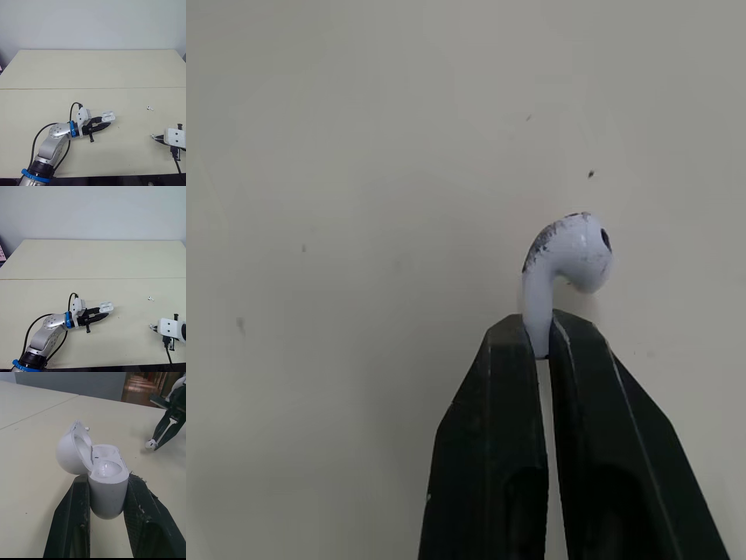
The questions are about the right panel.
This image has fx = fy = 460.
Q: From the camera, how far is the earbud located at x=574, y=250? A rough figure will do.
A: Estimated at 84 mm.
Q: What's the 3D distance the spot at pixel x=362, y=252 to the earbud located at x=574, y=250? A rough figure will do.
A: Just about 52 mm.
Q: Tell me the distance from the viewpoint to the spot at pixel x=518, y=324. A rough figure will do.
A: Roughly 89 mm from the viewpoint.
Q: Next: the spot at pixel x=500, y=344 or the spot at pixel x=362, y=252, which is closer to the camera?
A: the spot at pixel x=500, y=344
Q: depth check: the spot at pixel x=596, y=314 vs the spot at pixel x=671, y=457, which is farther
A: It would be the spot at pixel x=596, y=314.
